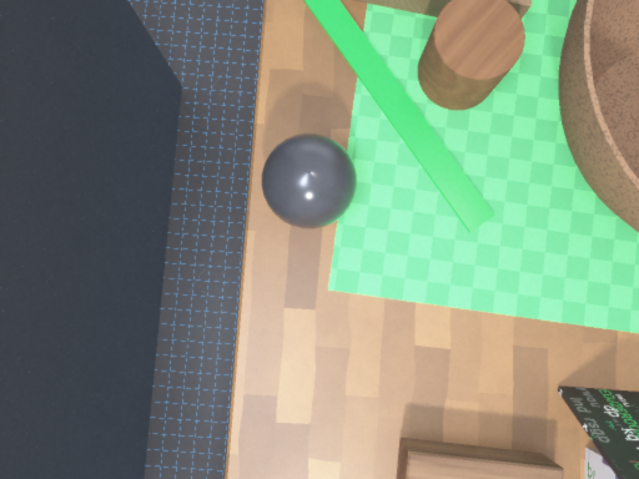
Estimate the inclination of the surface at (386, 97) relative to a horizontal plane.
1°
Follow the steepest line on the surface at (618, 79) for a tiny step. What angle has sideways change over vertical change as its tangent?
90°
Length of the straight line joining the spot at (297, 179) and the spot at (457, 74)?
10.8 cm
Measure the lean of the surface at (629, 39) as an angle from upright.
41°
